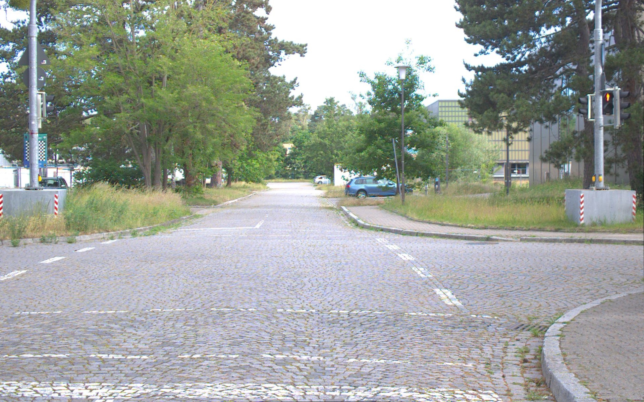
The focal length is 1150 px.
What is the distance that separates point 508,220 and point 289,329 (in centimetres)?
2062

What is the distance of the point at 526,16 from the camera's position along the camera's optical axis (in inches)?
1650

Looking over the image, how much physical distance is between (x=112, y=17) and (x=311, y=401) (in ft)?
188

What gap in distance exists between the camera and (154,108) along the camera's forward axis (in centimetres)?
5690

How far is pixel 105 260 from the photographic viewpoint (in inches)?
788

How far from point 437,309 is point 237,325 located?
269 centimetres

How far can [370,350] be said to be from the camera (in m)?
10.1

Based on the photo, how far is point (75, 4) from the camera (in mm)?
60533

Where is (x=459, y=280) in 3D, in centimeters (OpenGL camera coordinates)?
(196, -117, -1613)

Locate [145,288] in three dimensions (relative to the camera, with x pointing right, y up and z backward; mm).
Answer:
(-2281, -1193, -15037)

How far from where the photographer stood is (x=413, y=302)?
44.7 ft

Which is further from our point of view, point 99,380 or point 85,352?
point 85,352

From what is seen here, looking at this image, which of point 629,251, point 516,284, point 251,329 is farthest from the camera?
point 629,251

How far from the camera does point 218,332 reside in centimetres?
1093

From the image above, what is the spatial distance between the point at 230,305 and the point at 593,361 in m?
4.91

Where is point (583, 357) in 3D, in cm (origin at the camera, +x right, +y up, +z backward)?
(217, -131, -944)

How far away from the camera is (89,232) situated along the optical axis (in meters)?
26.6

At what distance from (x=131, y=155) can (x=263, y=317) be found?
5209 cm

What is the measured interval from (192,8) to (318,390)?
174ft

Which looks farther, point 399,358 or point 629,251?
point 629,251

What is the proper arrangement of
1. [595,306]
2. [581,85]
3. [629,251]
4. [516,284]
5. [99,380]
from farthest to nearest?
1. [581,85]
2. [629,251]
3. [516,284]
4. [595,306]
5. [99,380]

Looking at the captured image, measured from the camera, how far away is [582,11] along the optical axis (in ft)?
134
